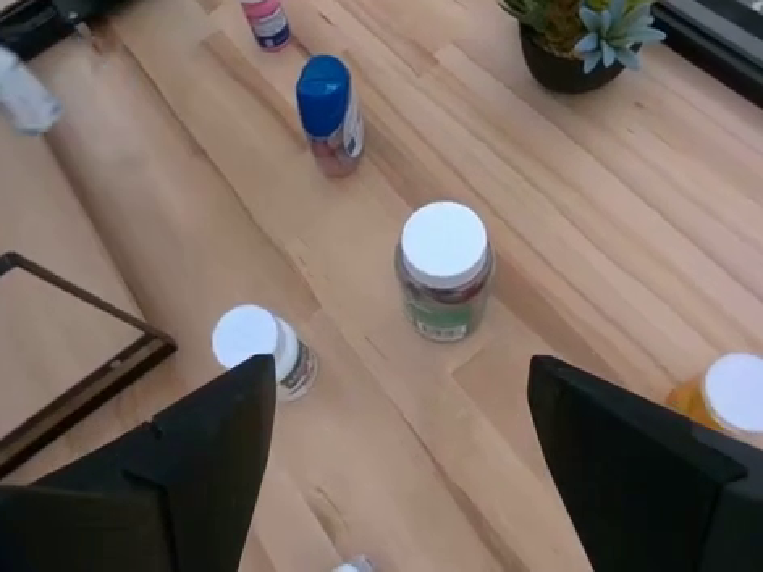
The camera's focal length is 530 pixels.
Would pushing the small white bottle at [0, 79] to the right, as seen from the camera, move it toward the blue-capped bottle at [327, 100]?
Yes
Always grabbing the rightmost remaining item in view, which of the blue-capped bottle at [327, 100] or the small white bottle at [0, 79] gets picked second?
The small white bottle
